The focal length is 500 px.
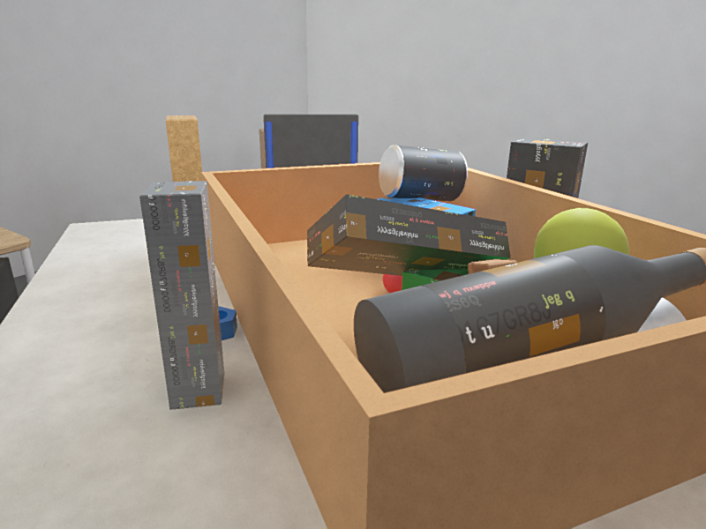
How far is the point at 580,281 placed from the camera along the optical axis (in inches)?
12.90

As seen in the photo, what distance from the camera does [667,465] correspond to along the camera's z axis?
0.32 meters

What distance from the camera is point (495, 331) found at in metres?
0.30

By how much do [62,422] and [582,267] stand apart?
40.2 centimetres

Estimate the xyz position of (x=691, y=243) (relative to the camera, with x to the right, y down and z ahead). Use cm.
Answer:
(31.5, -1.9, 46.2)

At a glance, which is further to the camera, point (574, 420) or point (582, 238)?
point (582, 238)

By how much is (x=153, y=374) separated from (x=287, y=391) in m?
0.16

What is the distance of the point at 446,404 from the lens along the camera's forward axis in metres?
0.22

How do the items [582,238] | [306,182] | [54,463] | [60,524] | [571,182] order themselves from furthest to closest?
1. [306,182]
2. [571,182]
3. [582,238]
4. [54,463]
5. [60,524]

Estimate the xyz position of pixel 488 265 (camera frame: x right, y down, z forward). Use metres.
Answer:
(0.113, 0.001, 0.413)

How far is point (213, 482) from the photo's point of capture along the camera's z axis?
1.080 ft

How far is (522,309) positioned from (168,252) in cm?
24.5

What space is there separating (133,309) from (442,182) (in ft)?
1.42

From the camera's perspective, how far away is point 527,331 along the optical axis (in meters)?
0.30

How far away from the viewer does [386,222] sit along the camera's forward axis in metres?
0.42

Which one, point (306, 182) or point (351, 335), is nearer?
point (351, 335)

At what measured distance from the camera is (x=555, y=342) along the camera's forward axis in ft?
1.03

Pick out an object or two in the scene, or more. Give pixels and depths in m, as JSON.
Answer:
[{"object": "can", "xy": [422, 173], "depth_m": 0.679}, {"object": "bottle", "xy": [514, 313], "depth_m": 0.305}, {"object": "box", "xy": [401, 238], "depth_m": 0.423}]
